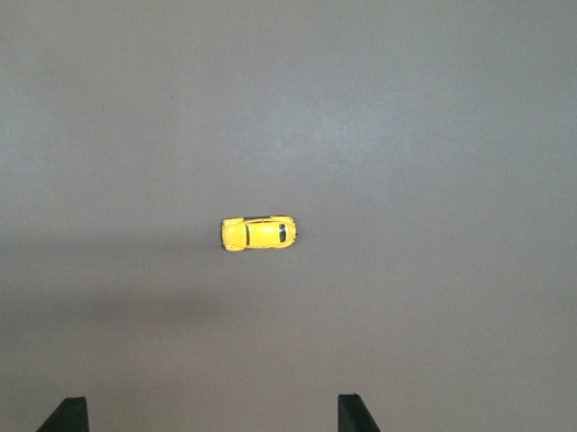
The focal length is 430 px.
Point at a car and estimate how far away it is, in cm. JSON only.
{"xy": [260, 234], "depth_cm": 58.6}
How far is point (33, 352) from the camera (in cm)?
66.9
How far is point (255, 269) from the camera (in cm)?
63.8
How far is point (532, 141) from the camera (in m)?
0.592
